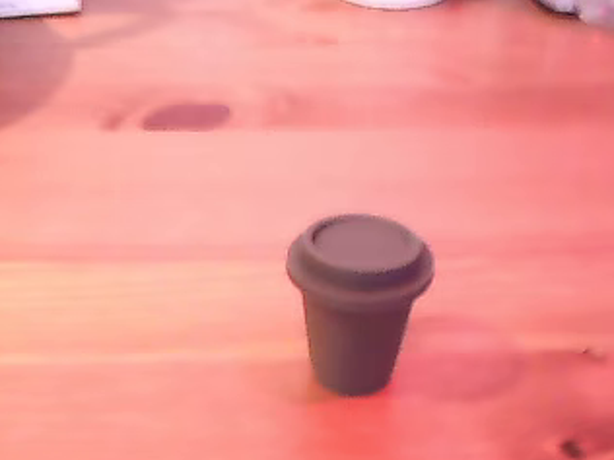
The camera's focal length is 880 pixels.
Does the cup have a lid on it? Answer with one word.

Yes

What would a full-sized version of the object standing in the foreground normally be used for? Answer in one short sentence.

It would be used to hold a hot drink such as coffee to go.

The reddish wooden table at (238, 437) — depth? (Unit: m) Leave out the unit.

0.214

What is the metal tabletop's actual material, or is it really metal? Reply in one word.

Wood

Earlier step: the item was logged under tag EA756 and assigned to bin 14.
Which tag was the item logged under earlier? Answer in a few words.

Tag EA756

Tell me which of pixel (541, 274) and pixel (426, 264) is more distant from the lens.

pixel (541, 274)

